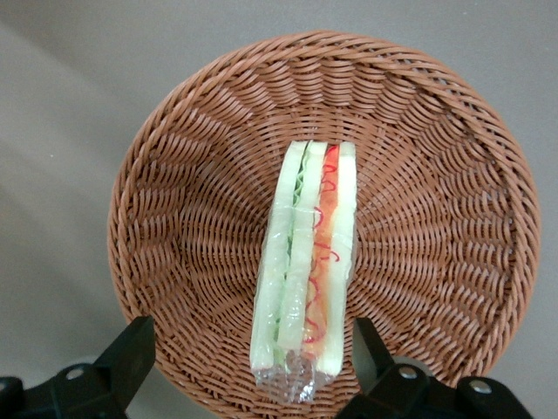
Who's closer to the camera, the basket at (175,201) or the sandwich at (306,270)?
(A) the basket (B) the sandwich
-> (B)
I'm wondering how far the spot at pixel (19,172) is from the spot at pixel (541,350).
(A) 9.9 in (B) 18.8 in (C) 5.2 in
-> (B)
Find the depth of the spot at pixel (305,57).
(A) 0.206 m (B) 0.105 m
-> (A)
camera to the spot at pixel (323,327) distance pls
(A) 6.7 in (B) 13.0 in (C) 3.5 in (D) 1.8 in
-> (A)
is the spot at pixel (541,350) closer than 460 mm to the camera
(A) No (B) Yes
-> (B)
